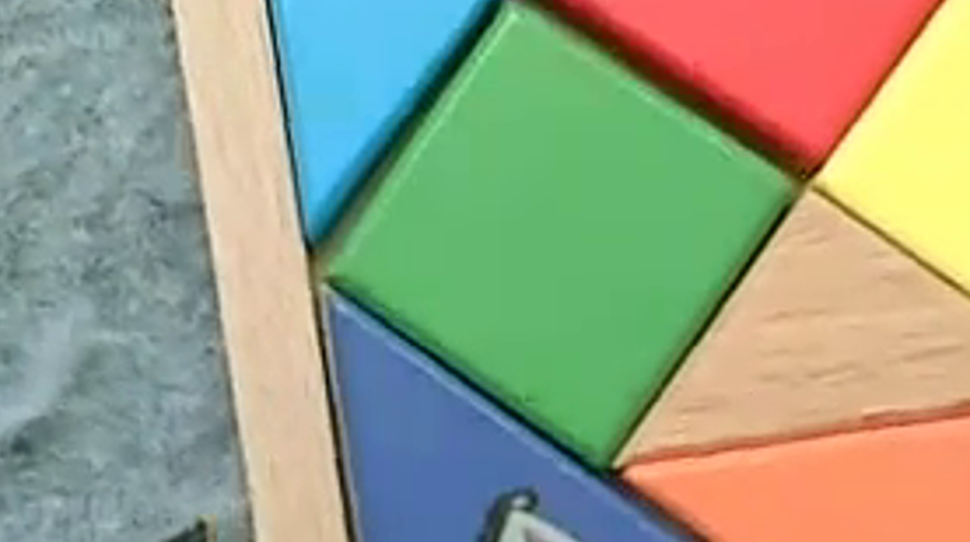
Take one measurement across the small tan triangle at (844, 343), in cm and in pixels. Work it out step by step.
Actual span ≈ 2.3 cm
Edge pixels: (823, 199), (857, 423)
Span in pixels = √((857 - 823)² + (423 - 199)²) = 227 px
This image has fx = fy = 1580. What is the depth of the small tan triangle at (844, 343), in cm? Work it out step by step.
Distance from the camera = focal length · actual span / span in pixels = 1580 · 2.3 / 227 = 16.0 cm
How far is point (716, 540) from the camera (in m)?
0.159
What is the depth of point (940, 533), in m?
0.156
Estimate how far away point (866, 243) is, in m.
0.159
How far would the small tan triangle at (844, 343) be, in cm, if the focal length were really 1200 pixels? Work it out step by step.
Distance from the camera = focal length · actual span / span in pixels = 1200 · 2.3 / 227 = 12.2 cm
